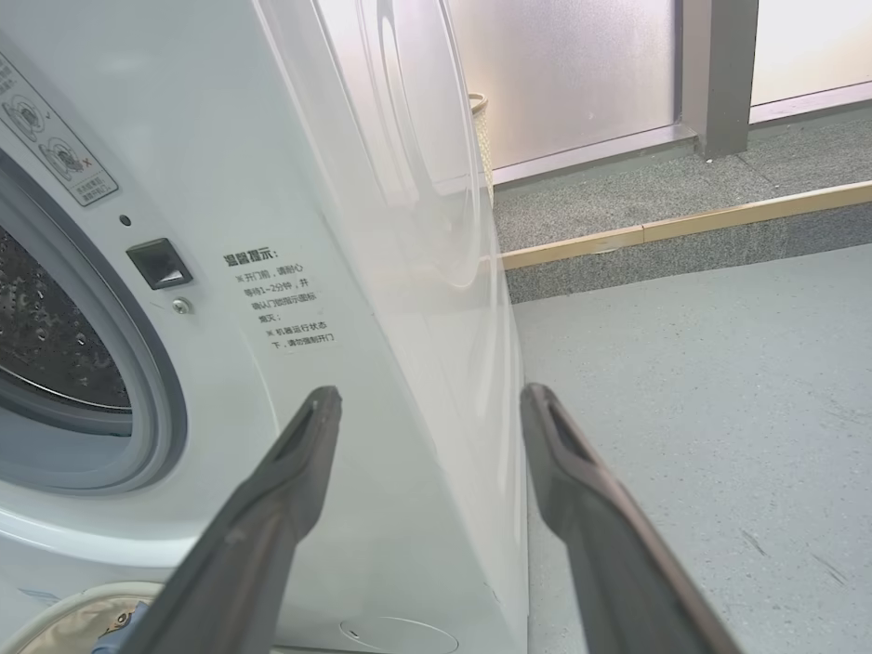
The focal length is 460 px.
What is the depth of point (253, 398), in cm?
26.1
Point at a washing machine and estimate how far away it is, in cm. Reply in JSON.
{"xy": [58, 416], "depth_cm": 42.1}
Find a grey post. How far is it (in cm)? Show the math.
Location: (719, 26)
Endpoints: (680, 78), (752, 78)
Size in the image = 752 - 680 = 72 px
True size ≈ 14.2 cm
Depth = focal length · true size / size in the image = 460 · 14.2 / 72 = 90.7 cm
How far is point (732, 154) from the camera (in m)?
0.961
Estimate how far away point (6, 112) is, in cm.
17.7
